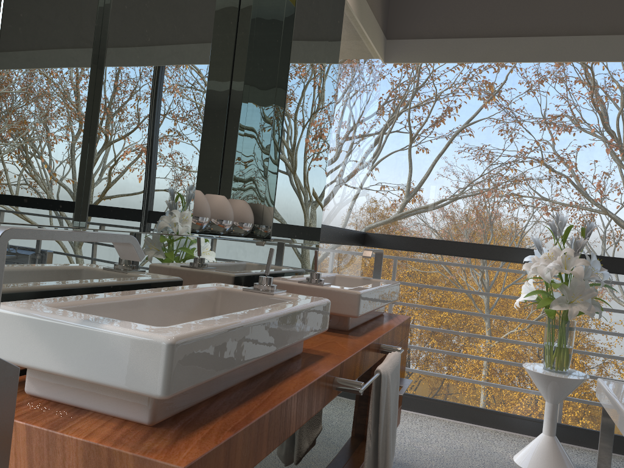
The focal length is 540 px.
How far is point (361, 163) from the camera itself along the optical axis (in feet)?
45.6

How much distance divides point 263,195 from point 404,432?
1.72 meters

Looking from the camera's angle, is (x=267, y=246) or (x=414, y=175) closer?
(x=267, y=246)

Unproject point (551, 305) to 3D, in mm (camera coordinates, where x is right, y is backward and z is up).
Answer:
(1129, -2544, -363)

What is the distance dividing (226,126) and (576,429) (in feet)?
8.46

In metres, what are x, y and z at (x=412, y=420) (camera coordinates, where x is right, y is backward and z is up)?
(0.59, -3.20, -1.13)

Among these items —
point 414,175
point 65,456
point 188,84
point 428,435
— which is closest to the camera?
point 65,456

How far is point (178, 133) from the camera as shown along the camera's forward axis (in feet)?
4.51

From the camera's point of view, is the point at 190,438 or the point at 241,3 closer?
the point at 190,438

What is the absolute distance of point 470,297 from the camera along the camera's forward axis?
111 feet

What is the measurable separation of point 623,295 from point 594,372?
42.2 ft

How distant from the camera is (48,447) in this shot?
76cm

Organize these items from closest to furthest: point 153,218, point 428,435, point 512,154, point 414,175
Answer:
point 153,218 → point 428,435 → point 512,154 → point 414,175

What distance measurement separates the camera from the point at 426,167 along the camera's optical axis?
5686mm

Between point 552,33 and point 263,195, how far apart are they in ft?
7.31

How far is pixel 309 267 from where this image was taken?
2483mm

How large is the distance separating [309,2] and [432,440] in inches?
89.2

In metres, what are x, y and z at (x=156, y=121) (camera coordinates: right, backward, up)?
(-0.37, -1.29, 0.25)

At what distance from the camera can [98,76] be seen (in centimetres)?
111

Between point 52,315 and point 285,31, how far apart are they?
150cm

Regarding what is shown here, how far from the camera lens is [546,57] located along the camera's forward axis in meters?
3.17

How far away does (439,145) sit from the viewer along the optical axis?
5.60m

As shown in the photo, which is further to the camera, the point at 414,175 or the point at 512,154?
the point at 414,175
